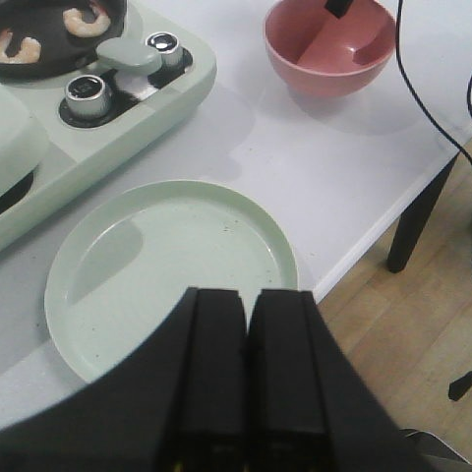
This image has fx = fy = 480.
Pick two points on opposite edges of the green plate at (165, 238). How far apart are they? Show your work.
Actual size ≈ 18.2 cm
Edge pixels: (47, 311), (273, 219)
Apparent size = √((273 - 47)² + (311 - 219)²) = 244 px
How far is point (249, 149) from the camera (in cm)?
46.8
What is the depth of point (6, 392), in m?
0.33
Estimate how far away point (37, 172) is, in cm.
36.4
